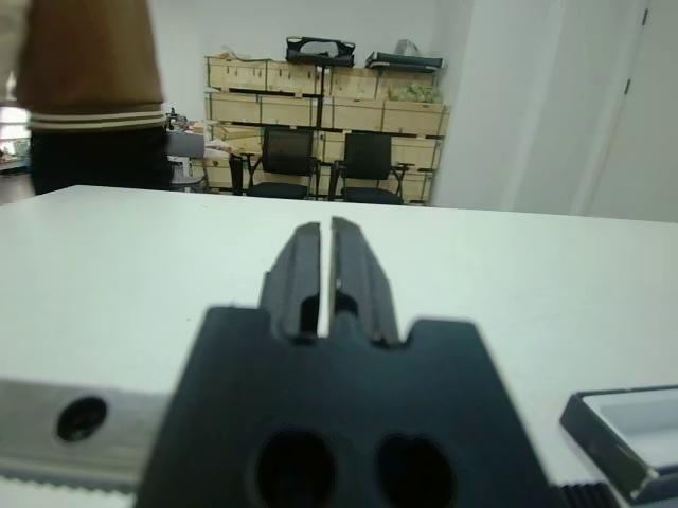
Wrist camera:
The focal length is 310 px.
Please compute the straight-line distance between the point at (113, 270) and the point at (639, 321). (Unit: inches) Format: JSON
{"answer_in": 20.2}
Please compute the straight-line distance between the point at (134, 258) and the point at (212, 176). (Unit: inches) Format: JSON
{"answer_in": 93.7}
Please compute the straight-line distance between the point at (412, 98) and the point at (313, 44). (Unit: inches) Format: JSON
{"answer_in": 38.5}
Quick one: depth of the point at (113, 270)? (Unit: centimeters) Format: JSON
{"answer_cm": 31.7}
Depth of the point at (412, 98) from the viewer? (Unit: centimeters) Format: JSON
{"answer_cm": 280.4}
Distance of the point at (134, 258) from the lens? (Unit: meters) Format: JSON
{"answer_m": 0.348}
